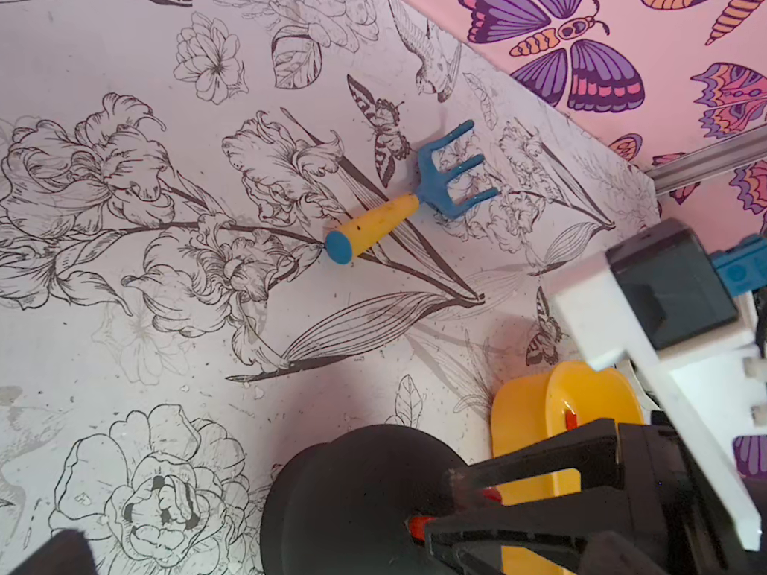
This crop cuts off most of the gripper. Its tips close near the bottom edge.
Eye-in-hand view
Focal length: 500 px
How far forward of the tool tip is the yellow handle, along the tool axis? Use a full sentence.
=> Along where the gripper points, the separation between its tips and the yellow handle is 272 millimetres.
